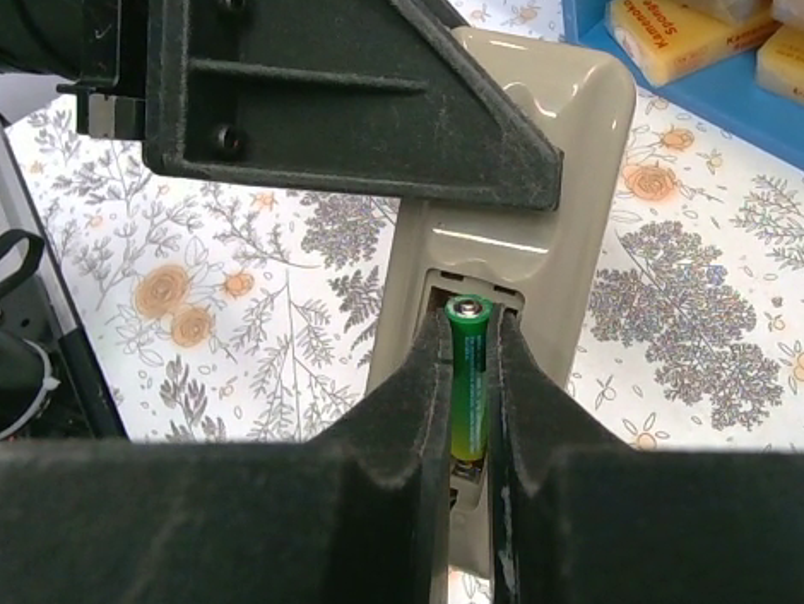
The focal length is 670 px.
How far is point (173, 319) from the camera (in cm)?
43.6
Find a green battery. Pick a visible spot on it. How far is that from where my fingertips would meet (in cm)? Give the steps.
Where the fingertips would meet: pixel (473, 330), depth: about 14.9 cm
Green battery: pixel (469, 312), depth: about 13.8 cm
Ahead = object depth - fingertip depth = 13.8 - 14.9 = -1.1 cm
Right of the fingertips: about -0.1 cm
Down from the fingertips: about -0.5 cm
Straight-line distance = sqrt(ahead^2 + right^2 + down^2) = sqrt((-1.1)^2 + (-0.1)^2 + (-0.5)^2) = 1.2 cm
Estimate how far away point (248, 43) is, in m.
0.147
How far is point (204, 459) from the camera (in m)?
0.034
